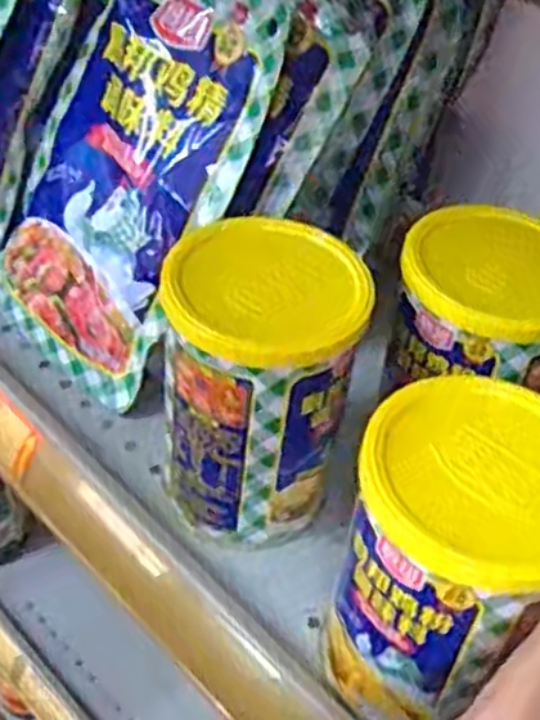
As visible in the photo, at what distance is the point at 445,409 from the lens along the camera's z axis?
0.278 meters

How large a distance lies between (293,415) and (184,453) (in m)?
0.055

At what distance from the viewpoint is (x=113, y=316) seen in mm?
407

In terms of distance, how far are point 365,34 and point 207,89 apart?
70mm

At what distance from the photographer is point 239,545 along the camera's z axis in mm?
366

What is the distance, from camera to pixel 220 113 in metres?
0.374

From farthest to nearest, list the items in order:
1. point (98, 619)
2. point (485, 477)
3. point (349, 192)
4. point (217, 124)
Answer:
point (98, 619)
point (349, 192)
point (217, 124)
point (485, 477)

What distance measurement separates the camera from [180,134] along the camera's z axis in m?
0.378

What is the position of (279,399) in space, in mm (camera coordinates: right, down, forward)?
(3, 13, 309)

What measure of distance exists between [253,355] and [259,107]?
0.398 feet

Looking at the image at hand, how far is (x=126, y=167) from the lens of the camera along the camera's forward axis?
39.2 centimetres

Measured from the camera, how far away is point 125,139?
0.394 m

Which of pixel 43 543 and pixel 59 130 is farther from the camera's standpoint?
pixel 43 543

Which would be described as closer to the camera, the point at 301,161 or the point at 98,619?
the point at 301,161

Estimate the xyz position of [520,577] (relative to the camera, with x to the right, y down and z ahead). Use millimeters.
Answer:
(68, 59, 242)

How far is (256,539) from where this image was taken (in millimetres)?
367

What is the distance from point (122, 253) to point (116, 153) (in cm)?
4.4

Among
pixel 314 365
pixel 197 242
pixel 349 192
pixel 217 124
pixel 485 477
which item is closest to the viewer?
pixel 485 477

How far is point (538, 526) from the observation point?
0.250m

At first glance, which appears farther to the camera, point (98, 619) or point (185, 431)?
point (98, 619)

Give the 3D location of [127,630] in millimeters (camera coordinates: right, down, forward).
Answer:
(-109, 209, 695)

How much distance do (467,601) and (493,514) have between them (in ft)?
0.083
